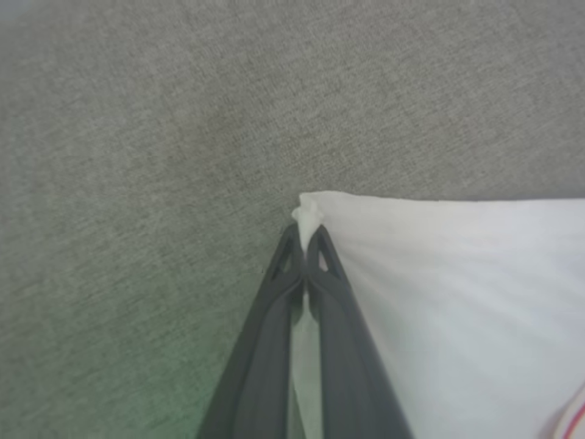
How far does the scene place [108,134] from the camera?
9.7 centimetres

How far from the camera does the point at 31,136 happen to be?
0.319 ft

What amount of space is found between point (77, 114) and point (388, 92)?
101 millimetres

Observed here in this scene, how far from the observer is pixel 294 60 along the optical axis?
0.322 ft

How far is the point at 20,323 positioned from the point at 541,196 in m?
0.176

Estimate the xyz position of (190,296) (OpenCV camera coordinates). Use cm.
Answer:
(-3.1, 2.3, 9.5)

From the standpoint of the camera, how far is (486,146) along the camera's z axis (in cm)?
9.8

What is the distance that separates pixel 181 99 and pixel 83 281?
0.207 ft

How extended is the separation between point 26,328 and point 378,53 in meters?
0.142

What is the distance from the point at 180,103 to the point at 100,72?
0.028 meters

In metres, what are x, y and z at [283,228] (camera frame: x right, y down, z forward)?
(-0.003, 0.003, 0.095)

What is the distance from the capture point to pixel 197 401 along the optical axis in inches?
3.75

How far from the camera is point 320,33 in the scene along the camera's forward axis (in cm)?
9.9

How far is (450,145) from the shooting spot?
9.8 centimetres

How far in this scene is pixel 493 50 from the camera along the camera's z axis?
100 millimetres

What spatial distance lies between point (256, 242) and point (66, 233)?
0.187ft

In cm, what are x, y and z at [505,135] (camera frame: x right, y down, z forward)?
(7.7, -3.0, 9.9)

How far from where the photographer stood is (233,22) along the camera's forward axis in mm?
99
